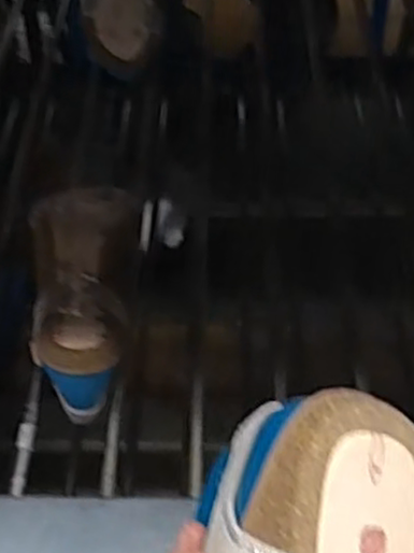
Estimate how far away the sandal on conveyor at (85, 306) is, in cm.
63.4
